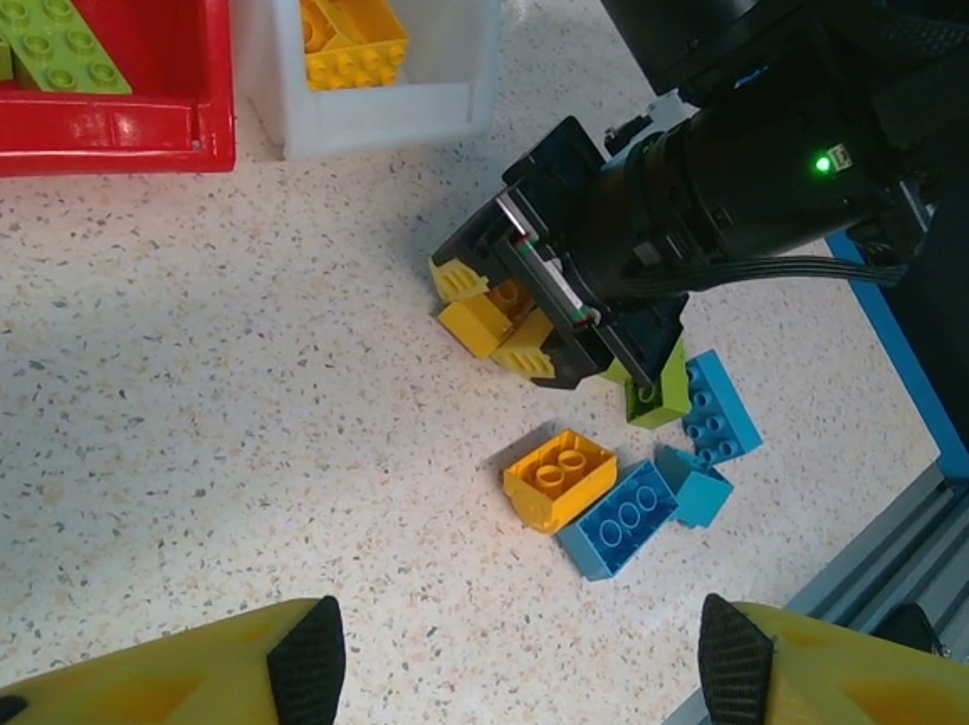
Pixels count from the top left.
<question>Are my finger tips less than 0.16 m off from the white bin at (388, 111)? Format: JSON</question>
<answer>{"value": false}</answer>
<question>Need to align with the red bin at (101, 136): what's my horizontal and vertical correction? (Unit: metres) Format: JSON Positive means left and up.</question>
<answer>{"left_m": 0.159, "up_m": 0.049}</answer>
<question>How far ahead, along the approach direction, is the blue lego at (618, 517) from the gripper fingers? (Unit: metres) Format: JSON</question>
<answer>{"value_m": 0.195}</answer>
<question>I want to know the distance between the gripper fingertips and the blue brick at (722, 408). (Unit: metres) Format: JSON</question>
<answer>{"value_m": 0.310}</answer>
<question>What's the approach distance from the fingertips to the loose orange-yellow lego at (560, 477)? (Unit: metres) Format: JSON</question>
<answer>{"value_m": 0.194}</answer>
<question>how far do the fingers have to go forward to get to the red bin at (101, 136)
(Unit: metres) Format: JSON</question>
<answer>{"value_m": 0.189}</answer>
